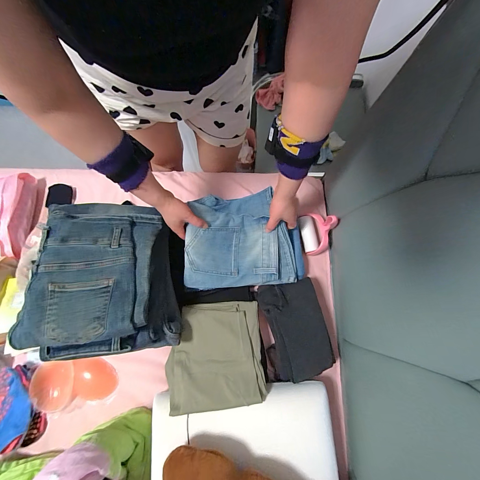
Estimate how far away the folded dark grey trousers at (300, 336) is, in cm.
58.7
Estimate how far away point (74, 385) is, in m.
0.58
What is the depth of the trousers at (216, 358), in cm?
54.9
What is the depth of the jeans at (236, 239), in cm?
58.9
